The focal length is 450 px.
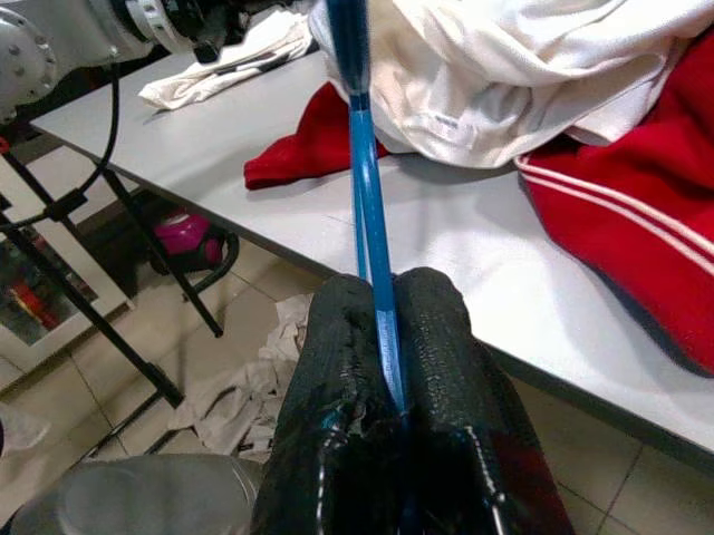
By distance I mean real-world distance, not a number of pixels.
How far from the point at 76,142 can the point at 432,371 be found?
2.671 ft

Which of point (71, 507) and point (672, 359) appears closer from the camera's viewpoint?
point (672, 359)

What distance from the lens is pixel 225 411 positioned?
3.400 ft

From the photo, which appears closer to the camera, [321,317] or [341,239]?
[321,317]

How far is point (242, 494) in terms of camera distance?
0.392 meters

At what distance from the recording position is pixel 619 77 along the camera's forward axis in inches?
9.65

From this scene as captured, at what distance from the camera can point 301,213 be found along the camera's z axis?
348 millimetres

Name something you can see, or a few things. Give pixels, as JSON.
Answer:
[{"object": "blue hanger", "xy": [368, 223]}]

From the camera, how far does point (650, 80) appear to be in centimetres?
24.0

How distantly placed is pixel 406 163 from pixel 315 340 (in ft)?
1.008

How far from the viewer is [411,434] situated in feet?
0.209

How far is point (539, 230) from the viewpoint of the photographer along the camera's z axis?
265mm

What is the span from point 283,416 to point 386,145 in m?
0.314

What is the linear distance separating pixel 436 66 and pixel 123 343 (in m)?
0.986

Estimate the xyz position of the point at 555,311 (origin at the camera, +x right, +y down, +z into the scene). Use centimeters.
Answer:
(9.4, 2.3, 21.6)

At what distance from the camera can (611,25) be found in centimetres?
23.3

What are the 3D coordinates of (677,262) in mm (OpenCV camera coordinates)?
(129, 0, 182)

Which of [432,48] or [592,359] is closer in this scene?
[592,359]
